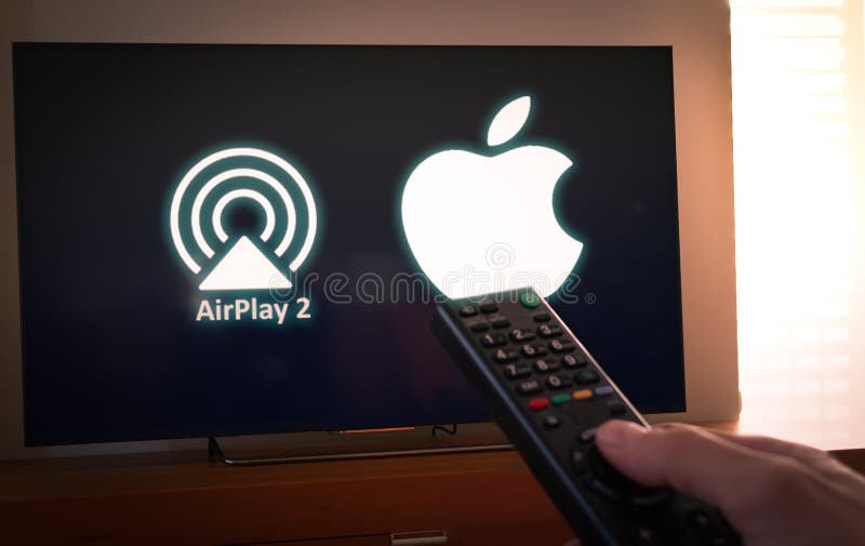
Query: What's the real length of the tv stand at (370, 450), longest dimension?
Result: 0.55 m.
